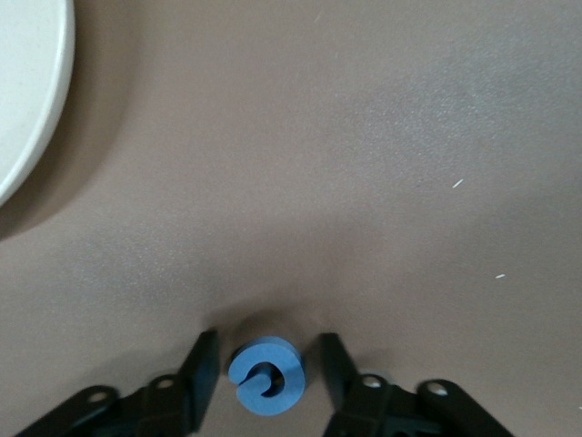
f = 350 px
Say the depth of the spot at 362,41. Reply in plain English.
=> It's roughly 14.3 cm from the lens.
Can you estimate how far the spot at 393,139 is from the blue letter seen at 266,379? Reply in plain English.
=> Straight line: 11.3 cm.
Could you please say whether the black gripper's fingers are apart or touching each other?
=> They are apart.
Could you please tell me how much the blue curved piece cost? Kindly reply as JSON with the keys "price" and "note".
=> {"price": null, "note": "The price can't be told from the photo."}
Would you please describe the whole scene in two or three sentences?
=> A plain greyish-brown surface fills most of the view, with part of a pale, round-edged object at the top left. Near the bottom, a small blue piece shaped like a curled letter sits by two black gripper fingers. A few tiny white specks are scattered on the right side of the surface.
